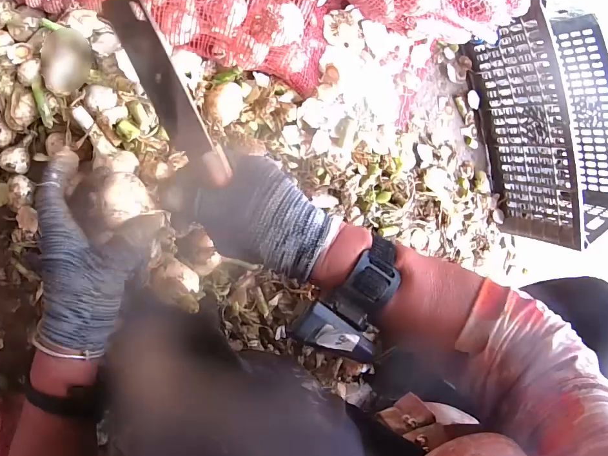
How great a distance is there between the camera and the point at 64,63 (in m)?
0.383

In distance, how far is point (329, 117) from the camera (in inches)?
21.55

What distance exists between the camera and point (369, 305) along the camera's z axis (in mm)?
289

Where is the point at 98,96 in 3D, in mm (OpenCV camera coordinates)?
(-222, -156, 387)

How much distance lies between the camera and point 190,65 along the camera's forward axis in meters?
0.479

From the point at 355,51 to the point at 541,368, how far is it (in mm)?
447

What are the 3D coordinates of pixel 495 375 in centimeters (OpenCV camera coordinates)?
(15.0, 10.2, 25.9)

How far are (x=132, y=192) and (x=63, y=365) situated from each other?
14.2 centimetres

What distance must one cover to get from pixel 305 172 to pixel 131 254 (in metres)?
0.334

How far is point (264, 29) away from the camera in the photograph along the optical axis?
0.423m

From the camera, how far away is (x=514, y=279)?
0.821 meters

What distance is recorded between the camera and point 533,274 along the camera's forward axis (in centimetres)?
84.4

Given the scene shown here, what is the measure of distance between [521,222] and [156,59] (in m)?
0.709

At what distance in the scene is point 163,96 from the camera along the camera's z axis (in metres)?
0.262

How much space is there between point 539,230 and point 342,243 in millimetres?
569

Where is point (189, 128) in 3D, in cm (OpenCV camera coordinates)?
(-7.8, -7.2, 26.8)

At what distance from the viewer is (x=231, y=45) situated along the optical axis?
0.442 metres
